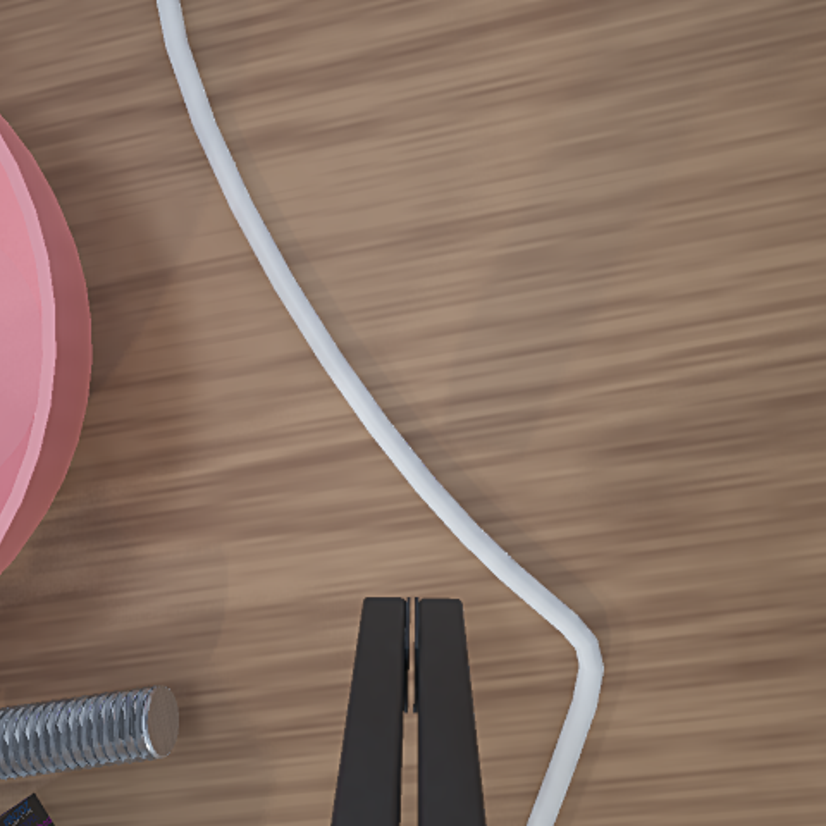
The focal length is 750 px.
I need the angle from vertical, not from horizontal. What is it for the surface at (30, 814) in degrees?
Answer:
about 0 deg
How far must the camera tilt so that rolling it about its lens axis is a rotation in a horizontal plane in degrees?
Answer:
about 7 deg
